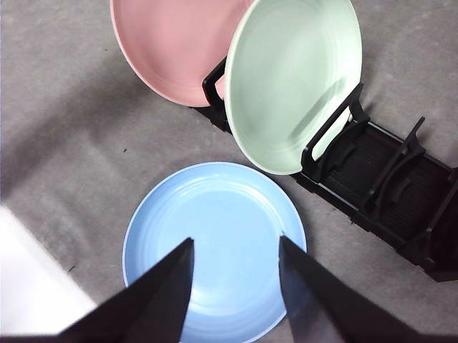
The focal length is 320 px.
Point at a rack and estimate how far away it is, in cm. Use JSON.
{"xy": [395, 191], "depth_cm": 36.4}
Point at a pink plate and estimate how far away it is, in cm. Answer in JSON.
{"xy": [172, 41], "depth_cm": 39.0}
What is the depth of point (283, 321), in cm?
33.9
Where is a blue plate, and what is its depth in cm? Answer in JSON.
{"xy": [223, 205], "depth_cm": 38.8}
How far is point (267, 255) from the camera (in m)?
0.36
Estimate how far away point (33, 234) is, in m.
0.40
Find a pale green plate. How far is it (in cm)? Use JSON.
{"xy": [295, 57], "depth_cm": 34.8}
